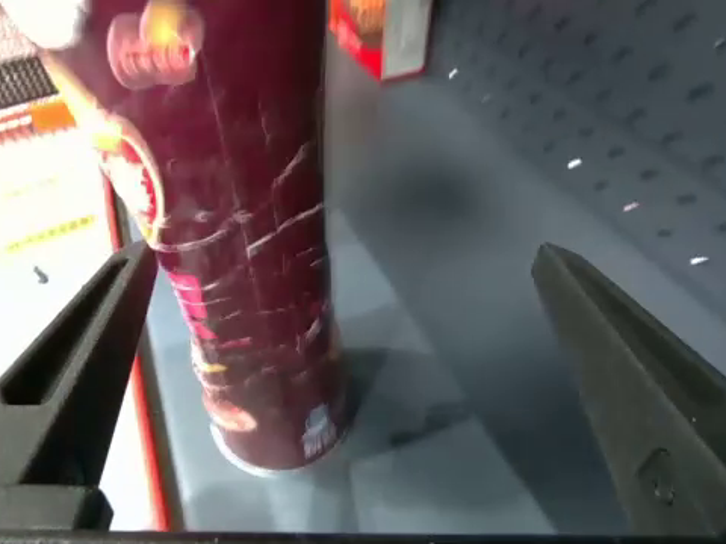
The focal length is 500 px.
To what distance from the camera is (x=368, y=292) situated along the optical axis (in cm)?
28.7

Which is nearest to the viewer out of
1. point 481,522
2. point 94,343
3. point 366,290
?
point 94,343

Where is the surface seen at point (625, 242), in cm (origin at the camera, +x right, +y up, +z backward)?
(16.1, 1.8, -32.2)

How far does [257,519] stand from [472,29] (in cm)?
39.7

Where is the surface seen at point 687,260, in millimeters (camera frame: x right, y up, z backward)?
(181, 6, -297)

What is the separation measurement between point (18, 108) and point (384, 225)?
2.338ft

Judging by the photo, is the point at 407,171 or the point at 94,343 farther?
the point at 407,171

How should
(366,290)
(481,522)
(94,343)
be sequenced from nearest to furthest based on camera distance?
(94,343) → (481,522) → (366,290)

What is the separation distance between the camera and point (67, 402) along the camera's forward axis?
0.07 metres

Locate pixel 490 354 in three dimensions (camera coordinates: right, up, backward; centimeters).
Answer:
(6.5, -4.2, -26.2)

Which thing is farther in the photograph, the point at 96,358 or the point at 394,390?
the point at 394,390

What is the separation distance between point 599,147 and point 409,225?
0.436ft

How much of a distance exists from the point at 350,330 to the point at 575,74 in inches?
9.14

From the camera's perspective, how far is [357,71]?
470 mm

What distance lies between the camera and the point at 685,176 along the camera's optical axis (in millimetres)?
290

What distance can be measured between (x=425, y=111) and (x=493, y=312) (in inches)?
8.53

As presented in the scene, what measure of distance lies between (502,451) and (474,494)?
2.5cm

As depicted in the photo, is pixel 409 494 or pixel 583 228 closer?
pixel 409 494

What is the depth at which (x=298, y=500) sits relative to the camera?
20.7 cm

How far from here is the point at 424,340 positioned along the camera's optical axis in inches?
10.45

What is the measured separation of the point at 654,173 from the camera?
30.7 centimetres

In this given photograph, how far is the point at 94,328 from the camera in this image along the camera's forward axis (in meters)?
0.09

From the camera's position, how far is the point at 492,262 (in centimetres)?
30.7
